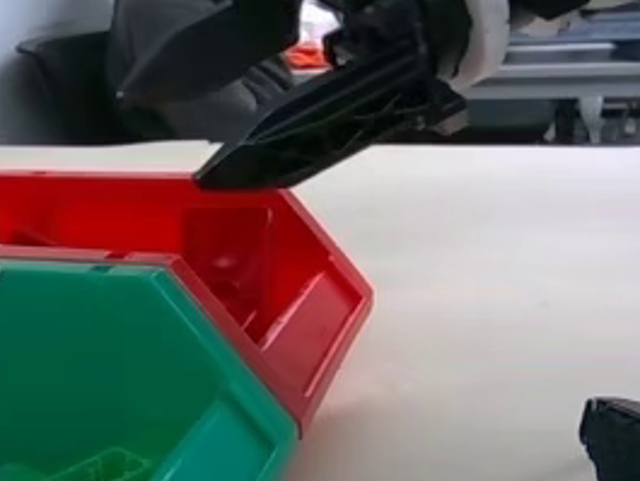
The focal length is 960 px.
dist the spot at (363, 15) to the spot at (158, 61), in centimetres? 10.9
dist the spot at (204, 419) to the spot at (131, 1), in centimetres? 95.4
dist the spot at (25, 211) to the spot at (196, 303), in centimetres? 14.8
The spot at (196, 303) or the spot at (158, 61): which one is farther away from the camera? spot at (158, 61)
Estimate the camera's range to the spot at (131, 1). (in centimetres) 113.3
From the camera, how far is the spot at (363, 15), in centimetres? 32.2
